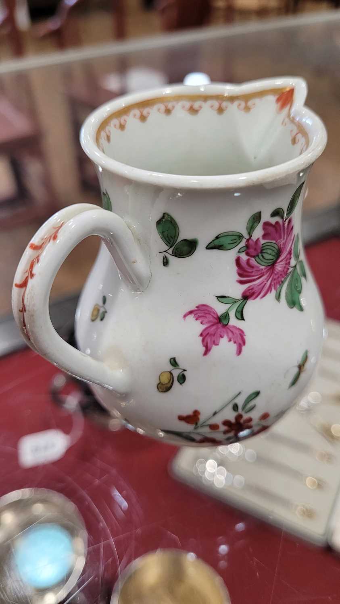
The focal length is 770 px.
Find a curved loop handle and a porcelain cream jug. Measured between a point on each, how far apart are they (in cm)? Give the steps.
Curved loop handle: pixel (46, 270), depth ≈ 17.9 cm
Porcelain cream jug: pixel (188, 261), depth ≈ 19.8 cm
Gap in the image plane ≈ 3.4 cm
Depth gap = 19.8 - 17.9 = 1.9 cm
Distance = √(gap in the image plane² + depth gap²) = √(3.4² + 1.9²) = 3.9 cm
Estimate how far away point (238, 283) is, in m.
0.202
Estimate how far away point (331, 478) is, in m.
0.254
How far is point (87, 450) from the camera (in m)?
0.270
